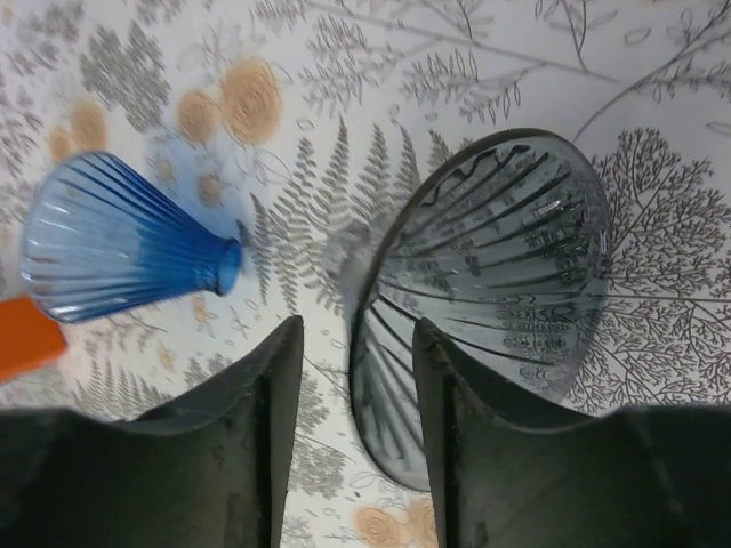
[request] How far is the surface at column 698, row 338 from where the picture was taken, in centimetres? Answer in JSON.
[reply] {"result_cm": 15.2}
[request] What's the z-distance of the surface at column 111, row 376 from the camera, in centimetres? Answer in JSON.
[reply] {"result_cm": 36.2}
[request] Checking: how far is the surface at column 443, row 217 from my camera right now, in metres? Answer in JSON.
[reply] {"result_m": 0.178}
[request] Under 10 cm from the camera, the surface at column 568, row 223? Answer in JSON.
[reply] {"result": false}
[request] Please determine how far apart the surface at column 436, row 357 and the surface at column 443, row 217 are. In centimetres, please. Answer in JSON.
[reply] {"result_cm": 8.1}
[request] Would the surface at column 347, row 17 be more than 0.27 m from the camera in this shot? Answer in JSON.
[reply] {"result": false}
